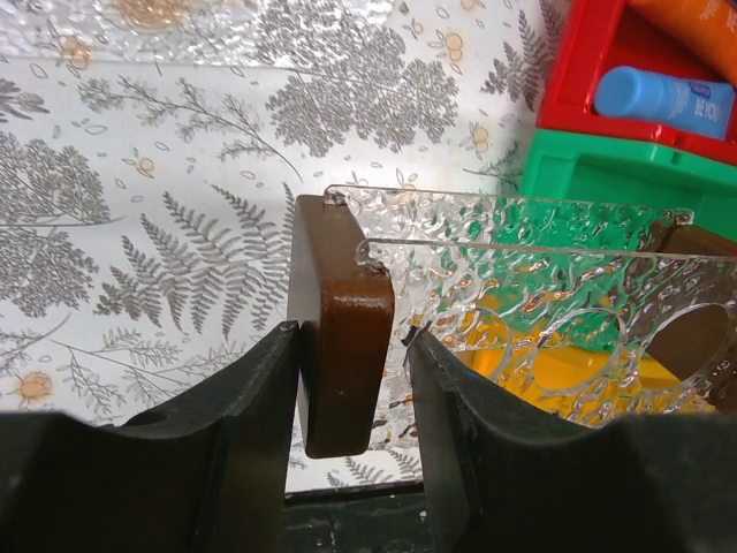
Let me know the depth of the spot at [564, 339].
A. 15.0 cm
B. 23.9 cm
A
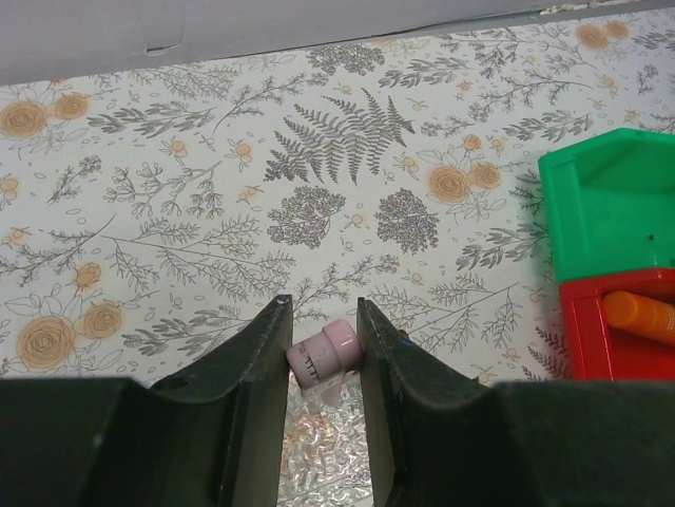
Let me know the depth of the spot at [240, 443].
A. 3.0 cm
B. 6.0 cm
B
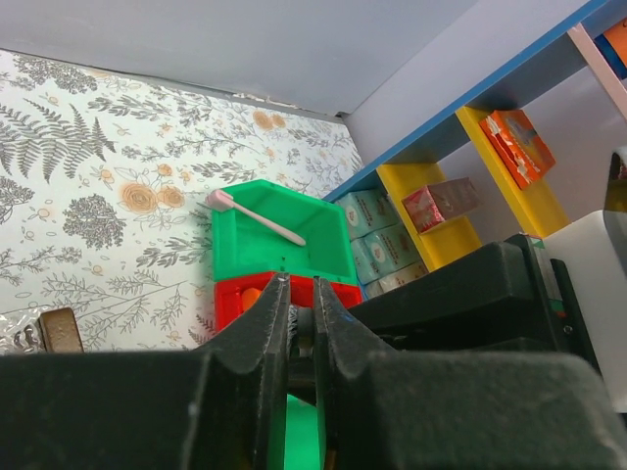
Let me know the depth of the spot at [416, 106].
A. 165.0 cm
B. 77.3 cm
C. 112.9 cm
B
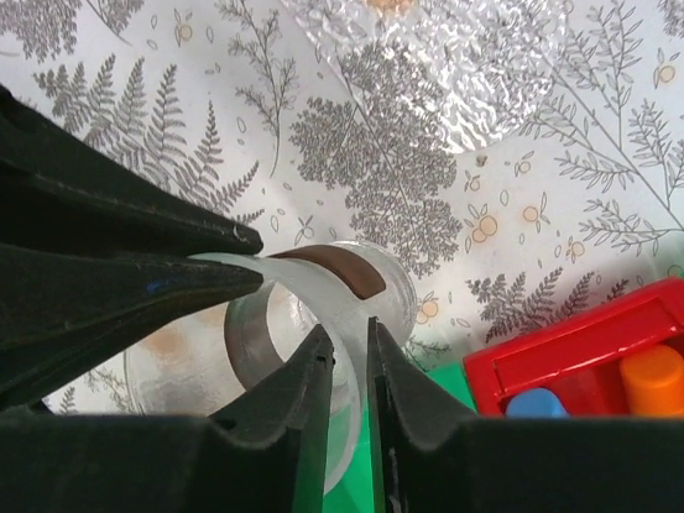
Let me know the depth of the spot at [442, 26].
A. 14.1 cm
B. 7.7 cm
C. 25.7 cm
C
